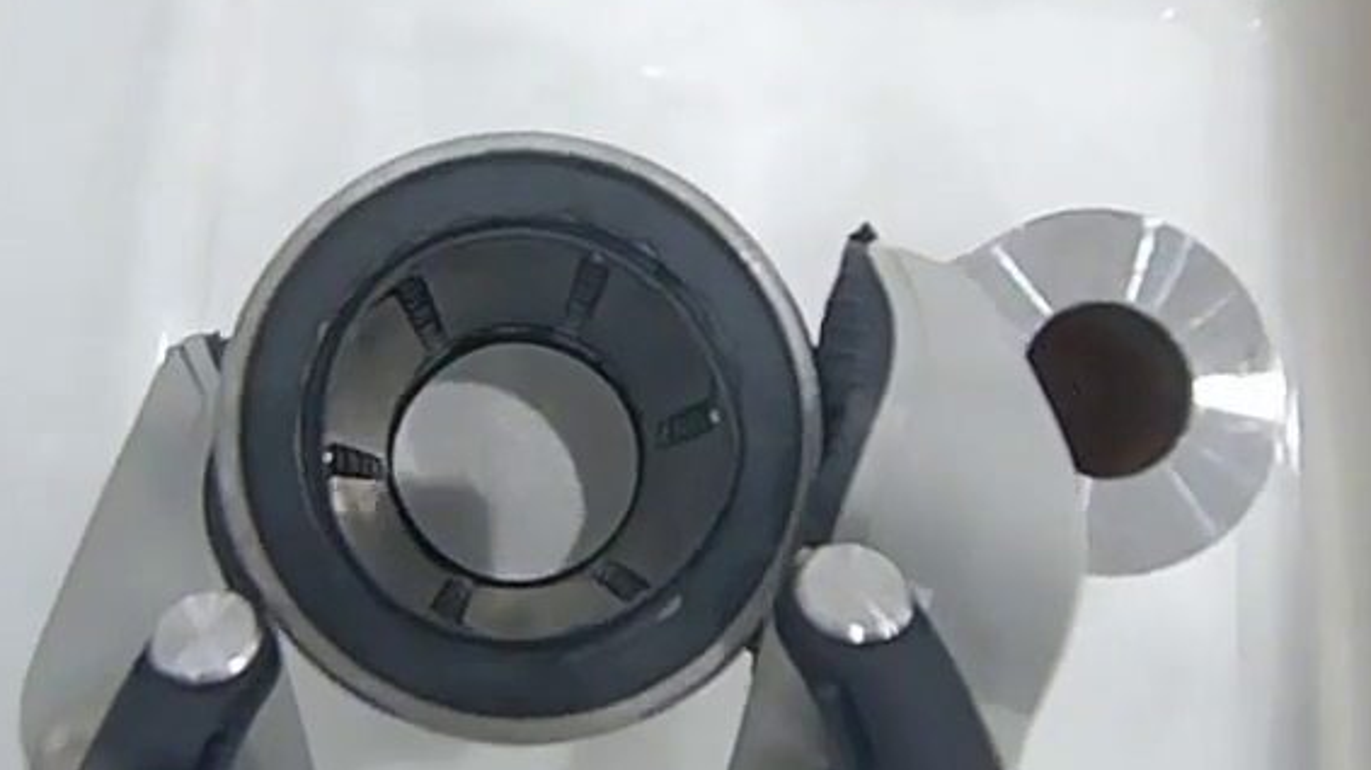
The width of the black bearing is 53 mm.
